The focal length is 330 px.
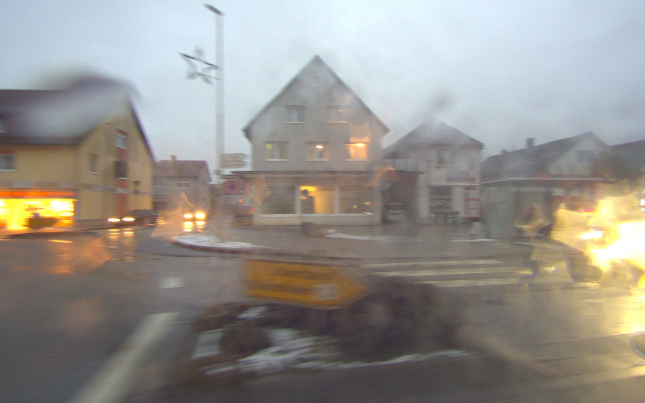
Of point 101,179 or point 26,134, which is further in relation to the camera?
point 101,179

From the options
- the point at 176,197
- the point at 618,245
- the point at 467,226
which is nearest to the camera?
the point at 618,245

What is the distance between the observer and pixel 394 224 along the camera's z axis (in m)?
27.8

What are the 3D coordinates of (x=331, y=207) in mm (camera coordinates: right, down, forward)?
(478, 228, 25686)

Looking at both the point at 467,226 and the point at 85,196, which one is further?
the point at 85,196

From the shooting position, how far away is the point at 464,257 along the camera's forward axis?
9063 mm

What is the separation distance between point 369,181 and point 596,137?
2254cm

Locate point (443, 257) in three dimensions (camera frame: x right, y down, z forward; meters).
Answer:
(3.21, 1.40, 8.98)

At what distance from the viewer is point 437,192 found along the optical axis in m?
27.4

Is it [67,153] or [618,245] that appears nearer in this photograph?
[618,245]

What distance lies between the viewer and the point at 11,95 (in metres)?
29.0

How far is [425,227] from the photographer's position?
2684 centimetres

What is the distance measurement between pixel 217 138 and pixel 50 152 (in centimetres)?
2109

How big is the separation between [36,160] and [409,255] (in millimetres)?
28849

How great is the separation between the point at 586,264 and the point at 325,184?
1882 cm

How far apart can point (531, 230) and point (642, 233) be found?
258 inches

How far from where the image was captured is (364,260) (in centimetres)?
868

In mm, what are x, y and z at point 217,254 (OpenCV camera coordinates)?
(-3108, 1395, 9540)

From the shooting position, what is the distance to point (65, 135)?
24.8 meters

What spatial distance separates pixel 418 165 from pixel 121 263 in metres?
23.2

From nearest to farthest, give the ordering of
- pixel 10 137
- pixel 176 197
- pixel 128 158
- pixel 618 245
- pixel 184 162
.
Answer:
1. pixel 618 245
2. pixel 10 137
3. pixel 128 158
4. pixel 176 197
5. pixel 184 162

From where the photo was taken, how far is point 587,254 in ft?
27.4

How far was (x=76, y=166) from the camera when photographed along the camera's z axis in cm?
2501
